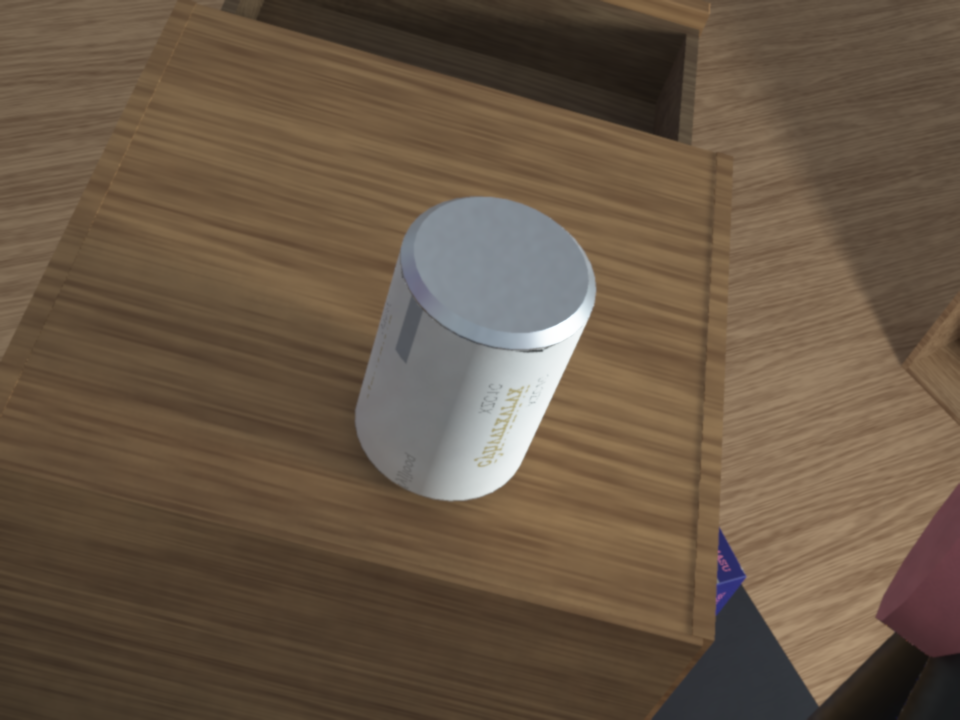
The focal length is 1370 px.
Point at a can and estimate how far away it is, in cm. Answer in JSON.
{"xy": [471, 345], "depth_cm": 48.2}
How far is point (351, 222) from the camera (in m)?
0.65
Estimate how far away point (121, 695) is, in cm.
66.6
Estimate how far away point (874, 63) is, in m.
2.94
